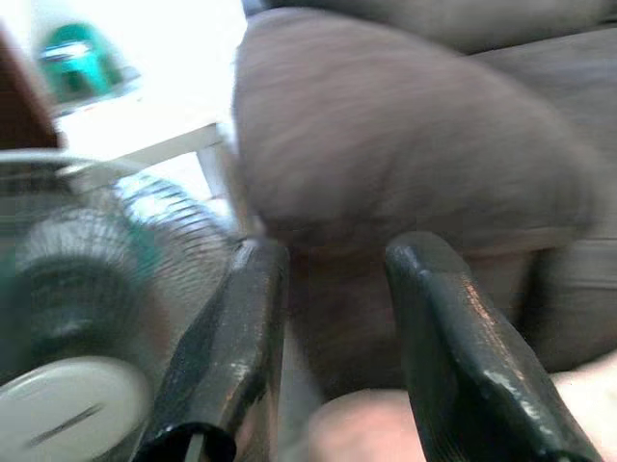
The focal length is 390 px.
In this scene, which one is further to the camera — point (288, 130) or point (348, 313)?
point (348, 313)

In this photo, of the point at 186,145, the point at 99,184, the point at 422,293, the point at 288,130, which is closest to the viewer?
the point at 422,293

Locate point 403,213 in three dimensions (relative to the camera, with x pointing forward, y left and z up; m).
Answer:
(0.239, -0.056, 0.009)

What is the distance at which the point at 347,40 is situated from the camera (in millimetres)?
328

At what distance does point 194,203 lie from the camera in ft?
1.19

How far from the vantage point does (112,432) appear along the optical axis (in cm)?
31.2

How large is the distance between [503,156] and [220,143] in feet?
2.49

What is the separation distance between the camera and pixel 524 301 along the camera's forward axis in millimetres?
365

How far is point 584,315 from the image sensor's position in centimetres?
35.3

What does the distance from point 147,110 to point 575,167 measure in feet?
3.35

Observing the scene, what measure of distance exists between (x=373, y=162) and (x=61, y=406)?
282 millimetres

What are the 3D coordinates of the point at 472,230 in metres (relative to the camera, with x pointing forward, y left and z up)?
(0.252, -0.105, -0.002)

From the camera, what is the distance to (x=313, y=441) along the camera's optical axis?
35.0 cm

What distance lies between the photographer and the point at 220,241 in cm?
37.0

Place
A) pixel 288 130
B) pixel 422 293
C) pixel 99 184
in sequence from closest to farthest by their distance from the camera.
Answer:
pixel 422 293 → pixel 288 130 → pixel 99 184

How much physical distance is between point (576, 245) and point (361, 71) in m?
0.24

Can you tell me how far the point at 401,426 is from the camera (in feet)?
1.12

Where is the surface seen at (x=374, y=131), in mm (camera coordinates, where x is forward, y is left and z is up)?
(229, -37, 56)

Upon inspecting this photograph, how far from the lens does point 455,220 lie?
0.24 meters

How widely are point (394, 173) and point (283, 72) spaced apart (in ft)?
0.43

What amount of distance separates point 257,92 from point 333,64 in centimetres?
6.1

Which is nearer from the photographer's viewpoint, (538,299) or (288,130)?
(288,130)

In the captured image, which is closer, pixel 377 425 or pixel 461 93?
pixel 461 93
